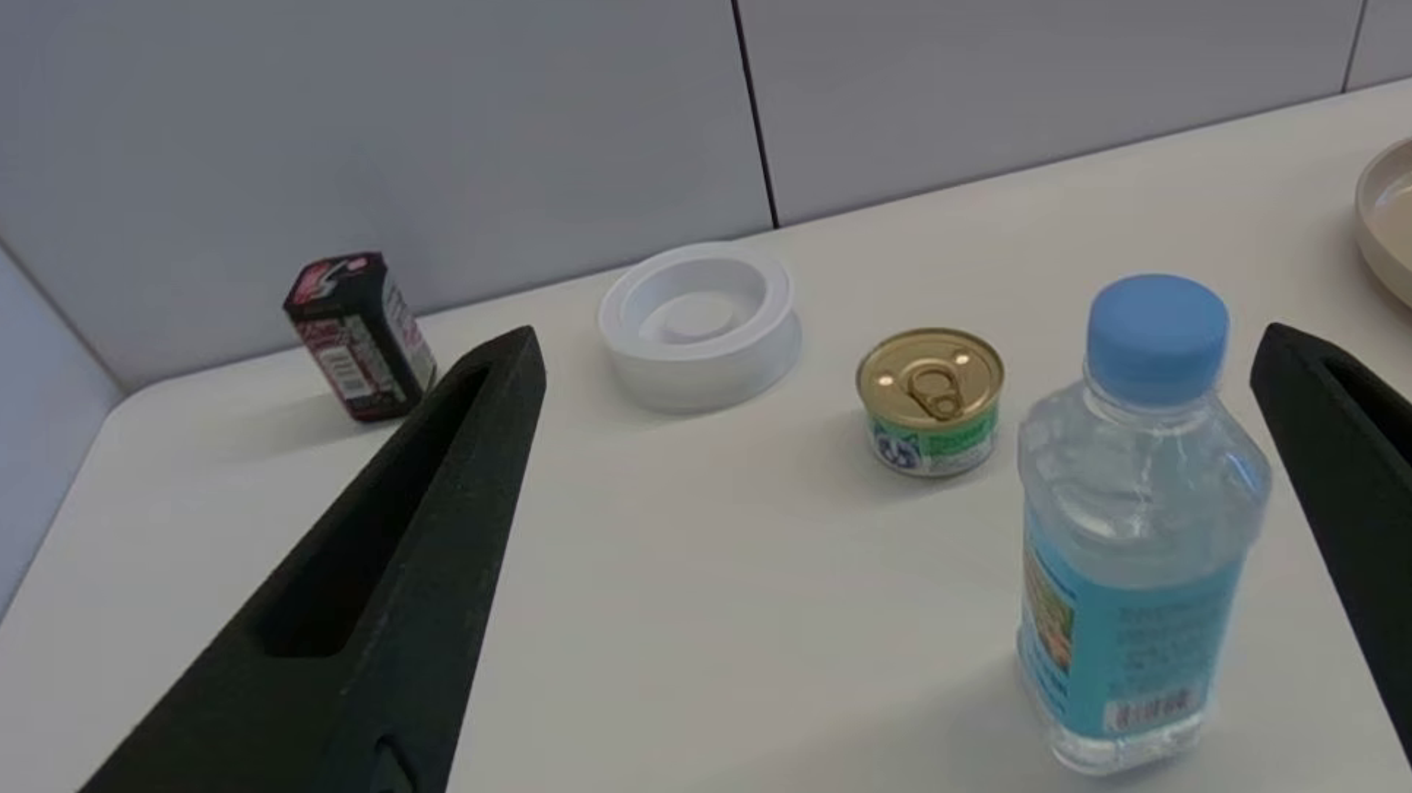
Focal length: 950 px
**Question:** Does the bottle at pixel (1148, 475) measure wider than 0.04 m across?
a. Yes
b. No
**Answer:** a

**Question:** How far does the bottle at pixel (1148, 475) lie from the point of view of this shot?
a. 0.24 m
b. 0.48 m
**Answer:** a

